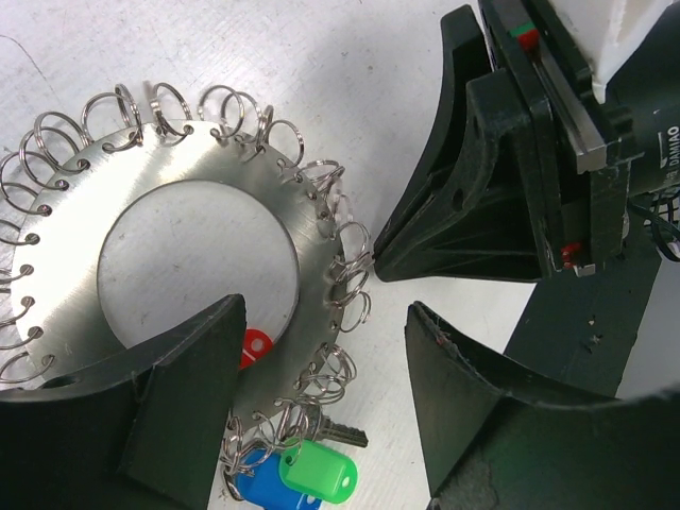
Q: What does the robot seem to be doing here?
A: Robot grippers seem to be handling a metal key ring holder with small rings and colored key tags.
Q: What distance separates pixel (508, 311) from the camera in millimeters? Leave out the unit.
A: 286
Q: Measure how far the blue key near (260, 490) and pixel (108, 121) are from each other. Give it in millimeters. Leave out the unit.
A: 172
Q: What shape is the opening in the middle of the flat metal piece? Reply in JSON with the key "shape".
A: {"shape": "circle"}
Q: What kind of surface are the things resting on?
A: They are resting on a whitish, lightly scuffed flat surface.
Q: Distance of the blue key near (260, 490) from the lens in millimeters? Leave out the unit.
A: 186
